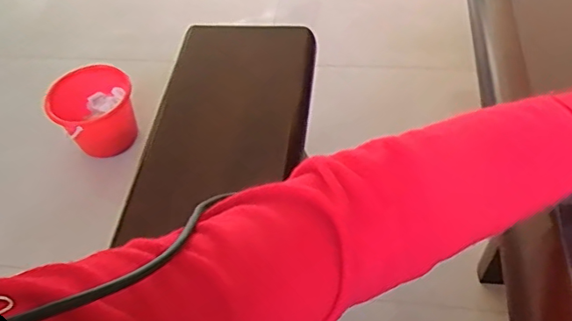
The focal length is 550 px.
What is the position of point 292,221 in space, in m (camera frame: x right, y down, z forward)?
(0.003, 0.032, 0.286)

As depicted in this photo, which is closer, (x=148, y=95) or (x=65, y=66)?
(x=148, y=95)

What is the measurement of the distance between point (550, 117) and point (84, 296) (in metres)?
0.300

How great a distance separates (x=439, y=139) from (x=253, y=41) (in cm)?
79.1

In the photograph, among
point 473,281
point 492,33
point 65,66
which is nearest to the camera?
point 492,33

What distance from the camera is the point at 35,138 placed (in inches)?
54.01

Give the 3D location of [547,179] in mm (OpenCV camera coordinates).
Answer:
(166, 12, 347)

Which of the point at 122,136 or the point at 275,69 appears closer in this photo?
the point at 275,69

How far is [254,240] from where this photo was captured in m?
0.279

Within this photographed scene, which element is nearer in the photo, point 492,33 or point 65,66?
point 492,33

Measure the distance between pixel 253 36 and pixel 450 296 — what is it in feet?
2.100

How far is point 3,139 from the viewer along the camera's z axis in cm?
133.8

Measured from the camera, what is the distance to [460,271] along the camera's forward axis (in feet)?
3.465

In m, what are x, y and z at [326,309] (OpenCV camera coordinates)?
(0.022, 0.079, 0.290)

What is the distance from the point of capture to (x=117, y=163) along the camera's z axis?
151.6cm

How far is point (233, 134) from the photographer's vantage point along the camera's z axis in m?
1.124

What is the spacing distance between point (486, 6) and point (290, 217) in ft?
1.558

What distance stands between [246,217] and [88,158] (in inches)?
51.13

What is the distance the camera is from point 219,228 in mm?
281

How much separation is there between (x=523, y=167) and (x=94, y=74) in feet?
4.334

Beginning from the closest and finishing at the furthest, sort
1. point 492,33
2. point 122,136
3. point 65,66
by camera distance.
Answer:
point 492,33 < point 122,136 < point 65,66

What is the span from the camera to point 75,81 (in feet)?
4.808

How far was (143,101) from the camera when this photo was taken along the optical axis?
1.558 metres
